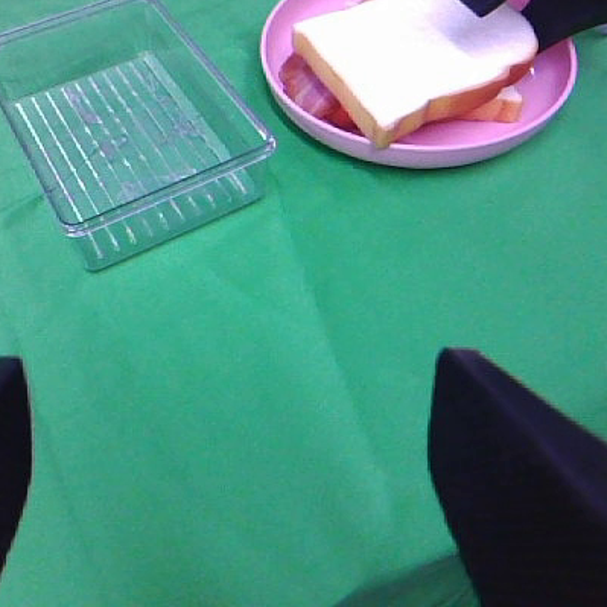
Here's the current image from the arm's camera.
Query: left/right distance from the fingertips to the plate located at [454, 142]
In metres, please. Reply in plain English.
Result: The off-center distance of the plate from the gripper centerline is 0.152 m right.
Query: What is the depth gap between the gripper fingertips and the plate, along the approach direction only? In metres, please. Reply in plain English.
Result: The along-axis distance from the fingertips to the plate works out to 0.367 m.
